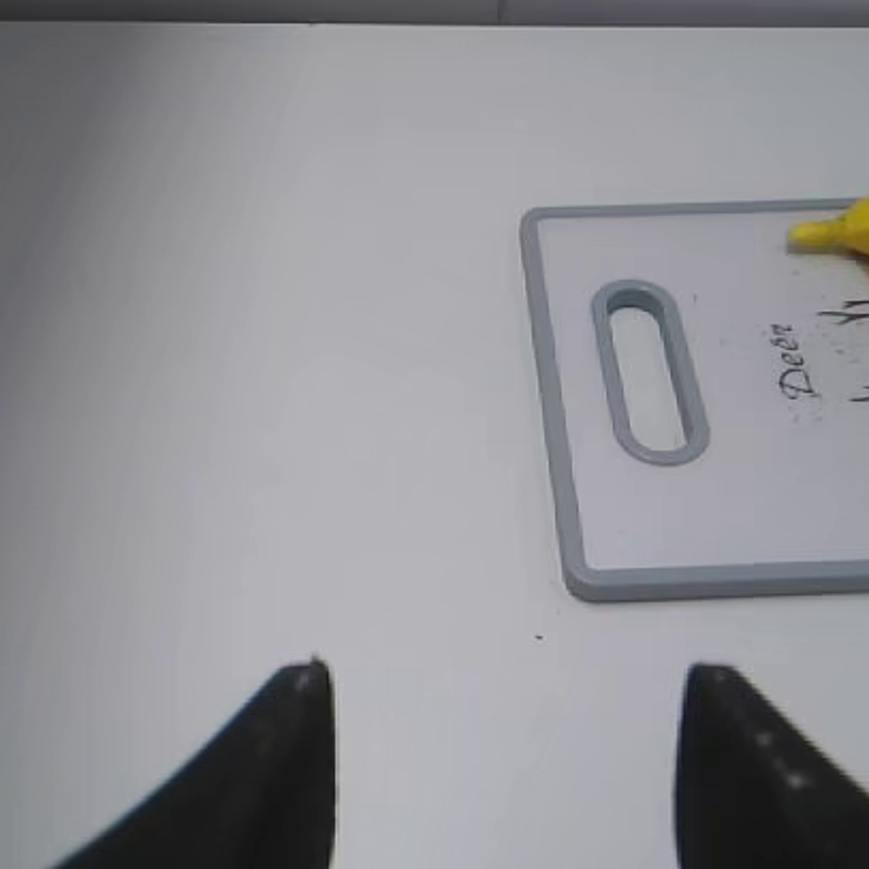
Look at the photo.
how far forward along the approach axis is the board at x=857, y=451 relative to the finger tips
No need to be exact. Approximately 31 cm
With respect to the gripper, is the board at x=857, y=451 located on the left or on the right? Right
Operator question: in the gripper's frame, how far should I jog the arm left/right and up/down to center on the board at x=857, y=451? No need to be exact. Right by 15 cm; down by 7 cm
